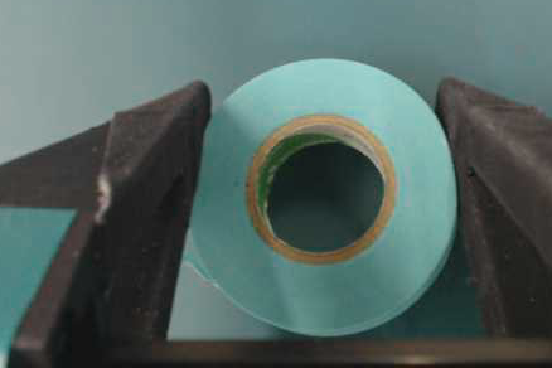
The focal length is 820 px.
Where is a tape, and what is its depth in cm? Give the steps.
Position in the image: (348, 289)
Opposite edges: (305, 332), (350, 61)
Size in the image = √((350 − 305)² + (332 − 61)²) = 275 px
Real size ≈ 5.1 cm
Distance = focal length × real size / size in the image = 820 × 5.1 / 275 = 15.2 cm
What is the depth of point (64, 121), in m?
0.19
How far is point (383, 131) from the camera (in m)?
0.15
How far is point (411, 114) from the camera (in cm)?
15.4
